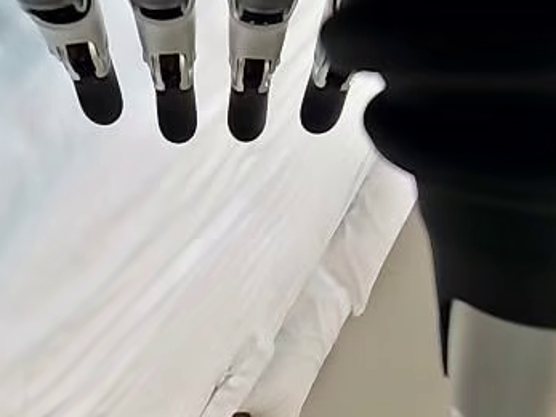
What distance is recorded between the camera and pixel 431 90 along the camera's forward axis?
7.0 centimetres

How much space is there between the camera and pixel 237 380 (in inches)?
42.35

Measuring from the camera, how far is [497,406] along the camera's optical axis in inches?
4.04

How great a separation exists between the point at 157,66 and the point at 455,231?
12.0 cm

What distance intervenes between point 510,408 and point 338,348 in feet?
5.231

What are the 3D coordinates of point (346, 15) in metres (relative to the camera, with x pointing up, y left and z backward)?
(0.026, -0.009, -0.070)

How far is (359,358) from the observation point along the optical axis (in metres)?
1.617

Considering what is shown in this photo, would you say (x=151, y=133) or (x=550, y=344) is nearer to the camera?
(x=550, y=344)

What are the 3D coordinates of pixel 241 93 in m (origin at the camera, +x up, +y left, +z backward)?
(0.040, 0.013, -0.178)

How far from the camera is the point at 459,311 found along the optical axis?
0.093 meters

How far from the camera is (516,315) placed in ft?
0.277

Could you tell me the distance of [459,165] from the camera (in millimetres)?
71

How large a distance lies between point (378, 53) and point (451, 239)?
3.2 centimetres

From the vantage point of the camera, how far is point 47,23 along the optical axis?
5.10 inches

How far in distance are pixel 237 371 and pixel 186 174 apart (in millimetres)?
748

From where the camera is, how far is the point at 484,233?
3.03 inches

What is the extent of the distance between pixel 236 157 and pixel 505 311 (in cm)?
41.7

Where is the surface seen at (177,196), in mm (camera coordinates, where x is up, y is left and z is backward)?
(9, 84, -409)

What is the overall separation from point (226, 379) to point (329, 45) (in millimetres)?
1049
